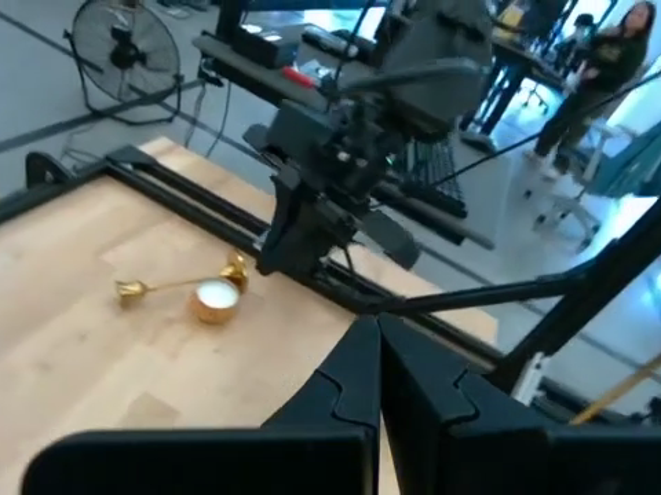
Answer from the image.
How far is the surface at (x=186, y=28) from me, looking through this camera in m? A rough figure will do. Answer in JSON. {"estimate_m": 3.60}
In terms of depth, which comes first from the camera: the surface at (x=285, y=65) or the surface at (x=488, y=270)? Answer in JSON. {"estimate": "surface at (x=285, y=65)"}
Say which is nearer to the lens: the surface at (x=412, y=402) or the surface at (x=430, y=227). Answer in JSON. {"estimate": "surface at (x=412, y=402)"}
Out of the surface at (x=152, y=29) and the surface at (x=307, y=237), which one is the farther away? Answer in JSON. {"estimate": "surface at (x=152, y=29)"}
